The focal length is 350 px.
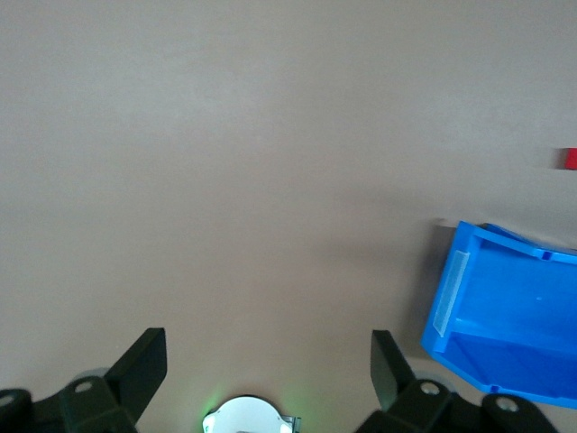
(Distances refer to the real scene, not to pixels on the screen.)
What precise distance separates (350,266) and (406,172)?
0.195m

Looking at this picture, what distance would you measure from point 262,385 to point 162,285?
0.945 feet

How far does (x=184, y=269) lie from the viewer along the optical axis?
2.168 feet

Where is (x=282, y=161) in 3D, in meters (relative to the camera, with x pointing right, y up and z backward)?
(-0.015, 0.102, -0.610)

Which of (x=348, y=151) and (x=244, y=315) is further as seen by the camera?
(x=244, y=315)

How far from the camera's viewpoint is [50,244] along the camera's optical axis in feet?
2.171

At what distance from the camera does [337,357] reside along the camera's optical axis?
69.1 centimetres

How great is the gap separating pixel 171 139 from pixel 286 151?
20.1cm

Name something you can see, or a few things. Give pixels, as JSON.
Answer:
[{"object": "red cube", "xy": [570, 159]}]

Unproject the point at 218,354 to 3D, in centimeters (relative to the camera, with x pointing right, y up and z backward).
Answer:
(-14.6, -26.8, -69.9)

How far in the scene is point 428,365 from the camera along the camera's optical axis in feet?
2.256

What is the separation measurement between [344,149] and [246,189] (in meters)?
0.186

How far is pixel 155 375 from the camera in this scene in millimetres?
140

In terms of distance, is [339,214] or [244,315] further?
[244,315]

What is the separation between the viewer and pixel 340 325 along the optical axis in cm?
67.4

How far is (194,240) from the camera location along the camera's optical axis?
647 millimetres

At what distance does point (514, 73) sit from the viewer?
1.837 feet
